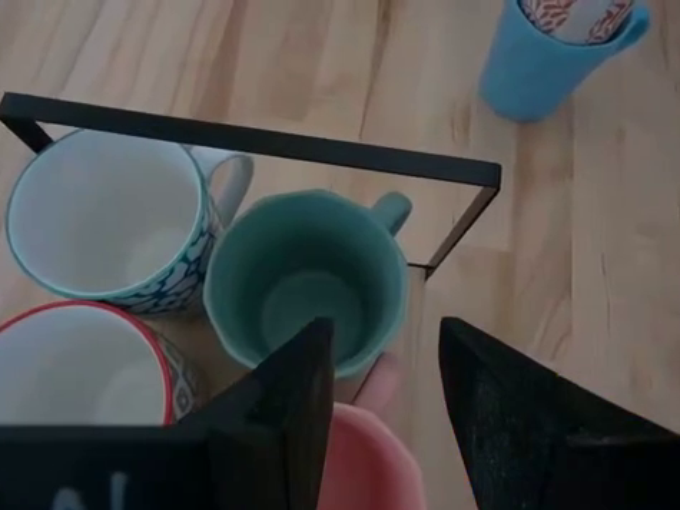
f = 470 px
Q1. Taking the blue mug seen at <538, 66> as the reference, is the patterned mug seen at <115, 222> closer or farther from the camera's point of view?
A1. closer

Q2. Someone wants to drag the teal-green mug seen at <307, 262> to the patterned mug seen at <115, 222>. Do they drag it right or left in the picture?
A2. left

Q3. Compared to the blue mug seen at <538, 66>, does the teal-green mug seen at <307, 262> lie to the left or the right in this wrist-camera image?
A3. left

Q4. Which direction in the image, down or up, should the blue mug seen at <538, 66> be moved toward the patterned mug seen at <115, 222>?
A4. down

